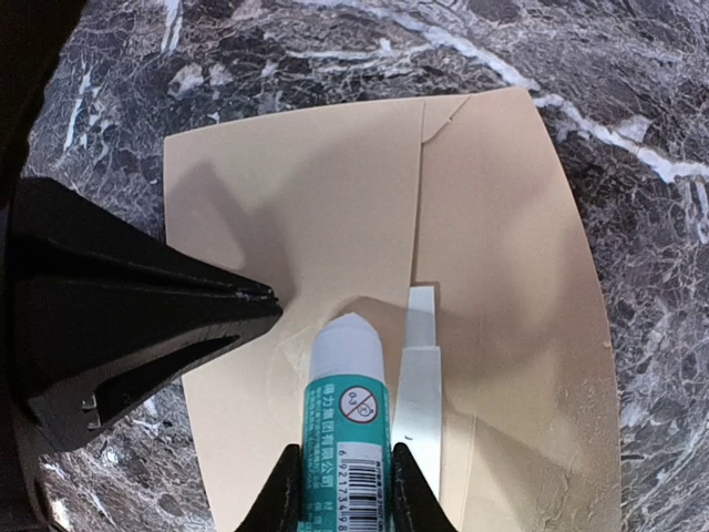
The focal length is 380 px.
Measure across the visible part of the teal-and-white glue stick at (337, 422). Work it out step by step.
True span ~ 2.1 cm
Edge pixels: (303, 422), (389, 424)
Span in the image = sqrt((389 - 303)**2 + (424 - 422)**2) = 86 px
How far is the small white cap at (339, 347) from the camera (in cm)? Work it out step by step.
True span ~ 1.9 cm
Edge pixels: (313, 347), (381, 348)
Span in the image = sqrt((381 - 313)**2 + (348 - 347)**2) = 68 px
Depth = focal length * true span / span in the image = 380 * 1.9 / 68 = 10.6 cm
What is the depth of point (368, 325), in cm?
10.7
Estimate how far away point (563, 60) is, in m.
0.092
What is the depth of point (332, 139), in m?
0.112
